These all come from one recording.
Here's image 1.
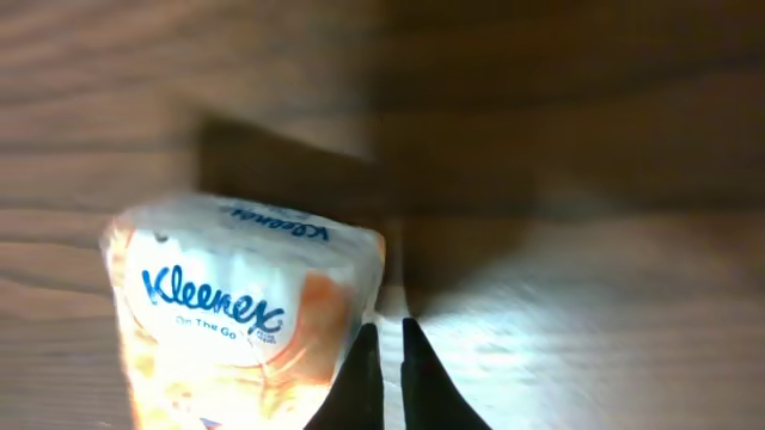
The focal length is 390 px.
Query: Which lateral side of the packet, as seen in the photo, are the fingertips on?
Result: right
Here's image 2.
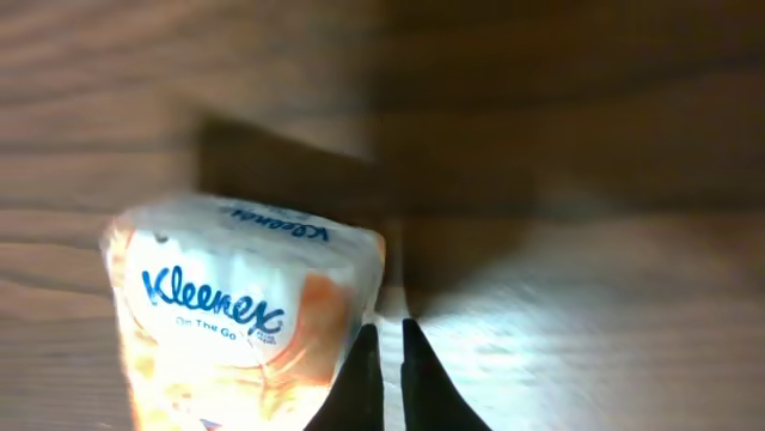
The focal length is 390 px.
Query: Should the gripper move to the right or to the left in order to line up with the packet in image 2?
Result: left
